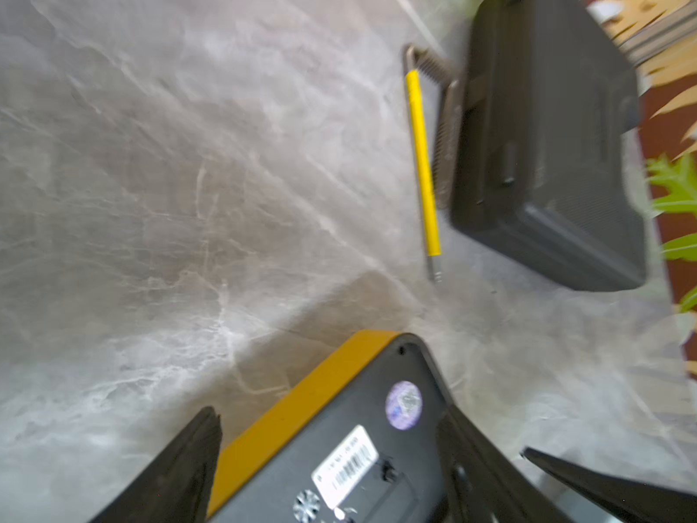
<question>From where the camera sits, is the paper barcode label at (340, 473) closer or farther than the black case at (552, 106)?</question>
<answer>closer</answer>
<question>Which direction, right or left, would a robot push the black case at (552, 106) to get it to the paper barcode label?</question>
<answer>left</answer>
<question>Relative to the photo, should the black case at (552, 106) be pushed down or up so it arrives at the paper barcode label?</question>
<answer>down</answer>
